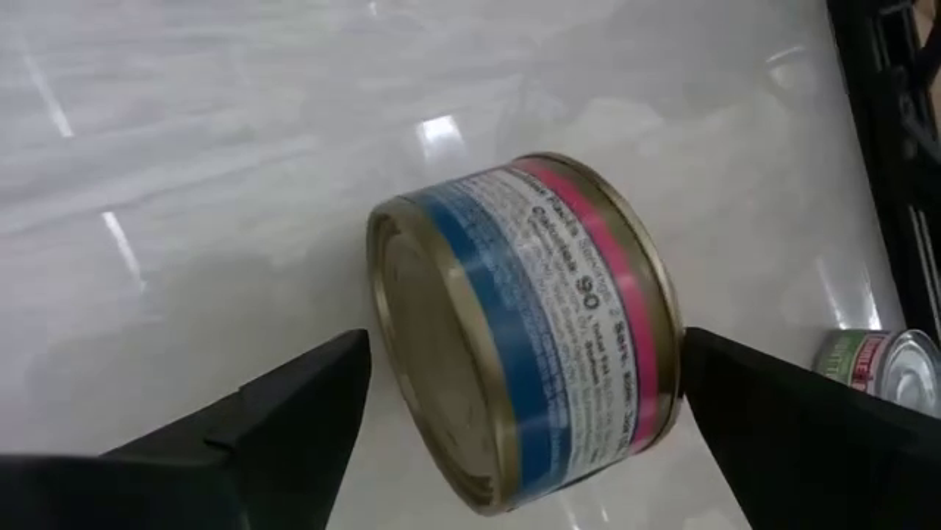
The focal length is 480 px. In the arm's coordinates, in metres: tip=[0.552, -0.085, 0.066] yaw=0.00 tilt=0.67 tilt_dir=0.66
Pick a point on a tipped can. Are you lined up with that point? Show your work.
Tipped can: at (525, 324)
Going straight down, the gripper lands at: (518, 353)
Gap right in the image: about -0.011 m
Gap up in the image: about 0.008 m
Image right, in the arm's axes = (cos(yaw), sin(yaw)) = (cos(0.00), sin(0.00)) = (1.000, 0.000)
Image up, in the arm's axes = (-sin(yaw), cos(yaw)) = (0.000, 1.000)
Move = gap right * image right + gap up * image up = -0.011 * (1.000, 0.000) + 0.008 * (0.000, 1.000) = (-0.011, 0.008) m
Goal = tip + move = (0.552, -0.085) + (-0.011, 0.008) = (0.541, -0.077) m
Length of the move = sqrt((-0.011)^2 + 0.008^2) = 0.014 m
Lined up (within 0.02 m)? 0.014 < 0.02, so yes
